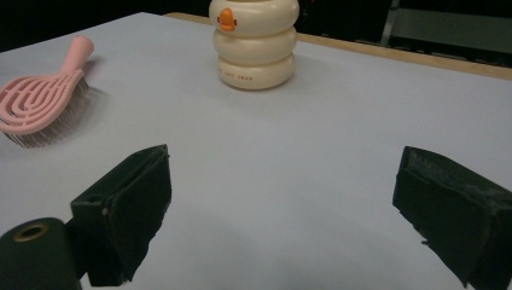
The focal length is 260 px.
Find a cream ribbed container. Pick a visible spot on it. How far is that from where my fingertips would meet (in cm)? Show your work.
Where the fingertips would meet: pixel (276, 160), depth: about 11.2 cm
Cream ribbed container: pixel (255, 36), depth: about 28.0 cm
Forward = object depth - fingertip depth = 28.0 - 11.2 = 16.8 cm
Right of the fingertips: about -0.9 cm
Down from the fingertips: about -12.2 cm
Total distance = sqrt(forward^2 + right^2 + down^2) = sqrt(16.8^2 + (-0.9)^2 + (-12.2)^2) = 20.8 cm
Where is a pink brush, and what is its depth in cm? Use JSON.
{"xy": [40, 98], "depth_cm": 26.5}
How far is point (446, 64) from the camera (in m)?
0.401
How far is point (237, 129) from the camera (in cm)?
26.6
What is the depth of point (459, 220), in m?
0.062
